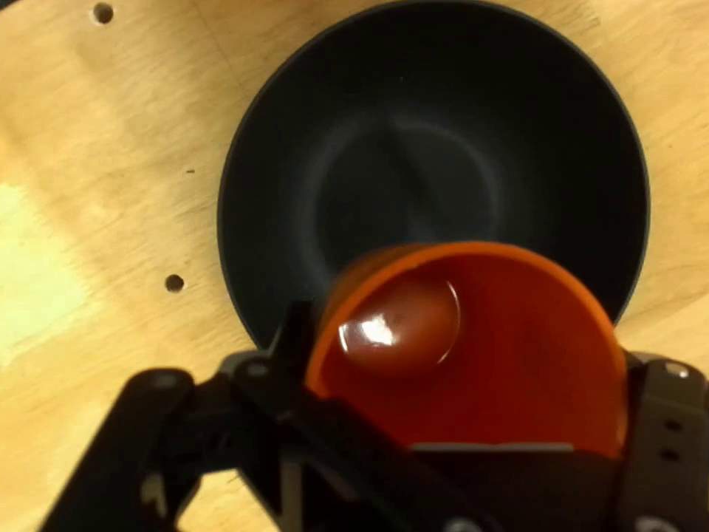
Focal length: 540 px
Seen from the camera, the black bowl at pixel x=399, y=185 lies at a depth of 27.6 centimetres.
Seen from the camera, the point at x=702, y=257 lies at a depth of 29.9 centimetres.
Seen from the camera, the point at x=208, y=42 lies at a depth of 25.9 centimetres.
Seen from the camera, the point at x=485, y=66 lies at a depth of 23.7 centimetres.
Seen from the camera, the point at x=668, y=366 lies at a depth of 12.4 centimetres.
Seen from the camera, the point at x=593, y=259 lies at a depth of 25.3 centimetres.
